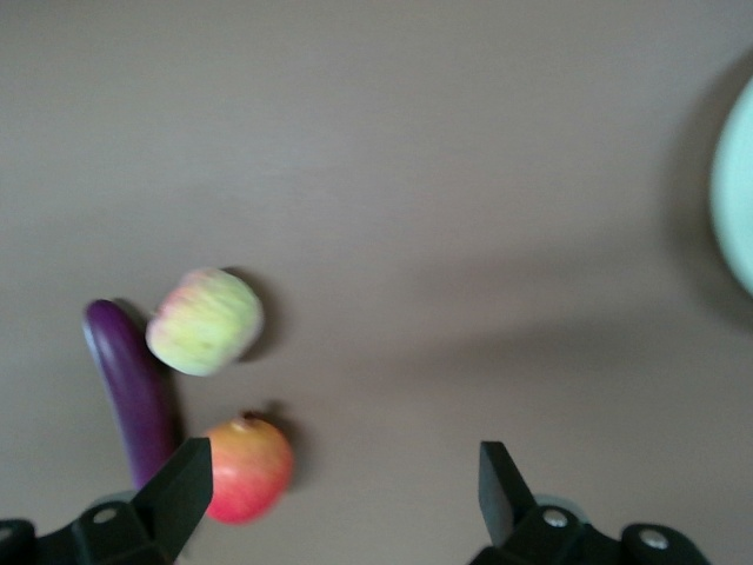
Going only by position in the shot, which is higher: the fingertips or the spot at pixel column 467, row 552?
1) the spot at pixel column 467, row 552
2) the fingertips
2
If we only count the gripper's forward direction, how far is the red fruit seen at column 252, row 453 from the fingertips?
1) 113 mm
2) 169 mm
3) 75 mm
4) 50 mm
2
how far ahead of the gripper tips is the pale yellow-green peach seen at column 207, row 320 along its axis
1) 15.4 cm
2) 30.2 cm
1
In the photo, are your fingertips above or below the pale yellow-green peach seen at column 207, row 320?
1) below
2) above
1
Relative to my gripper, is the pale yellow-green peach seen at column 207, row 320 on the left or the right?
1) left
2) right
1
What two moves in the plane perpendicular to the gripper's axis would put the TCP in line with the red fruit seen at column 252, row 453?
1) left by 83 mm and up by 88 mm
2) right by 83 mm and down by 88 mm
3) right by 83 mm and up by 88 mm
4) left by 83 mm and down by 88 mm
4
